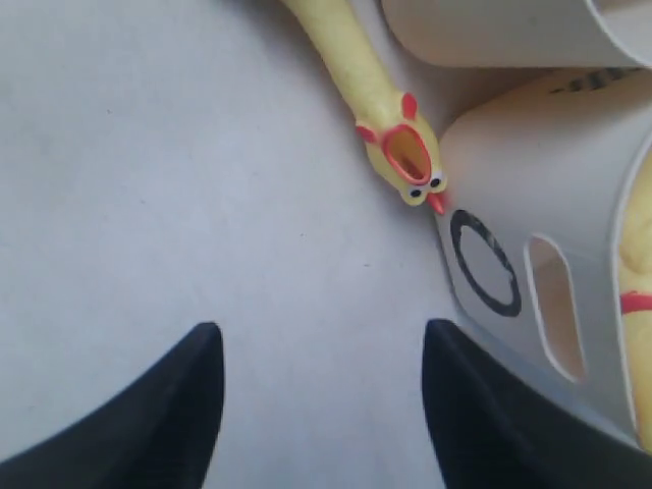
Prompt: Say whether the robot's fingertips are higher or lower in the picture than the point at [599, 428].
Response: higher

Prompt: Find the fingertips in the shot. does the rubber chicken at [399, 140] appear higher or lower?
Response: higher

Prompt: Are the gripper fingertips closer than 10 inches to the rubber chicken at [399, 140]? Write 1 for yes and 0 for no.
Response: 1

